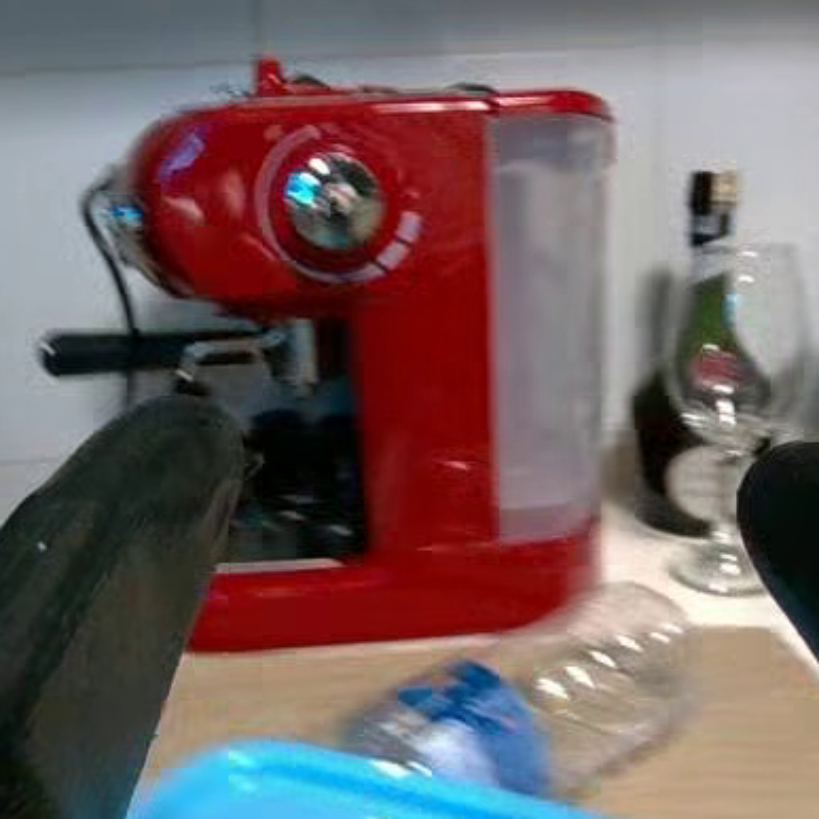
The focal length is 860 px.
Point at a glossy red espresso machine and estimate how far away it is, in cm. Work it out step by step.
Location: (420, 227)
Edge pixels: (356, 89), (356, 640)
Size in pixels = 640 - 89 = 551 px
Actual size ≈ 26.3 cm
Depth = focal length × actual size / size in pixels = 860 × 26.3 / 551 = 41.0 cm
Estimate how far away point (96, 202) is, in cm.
47.7
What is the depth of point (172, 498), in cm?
7.8
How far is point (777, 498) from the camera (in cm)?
9.3
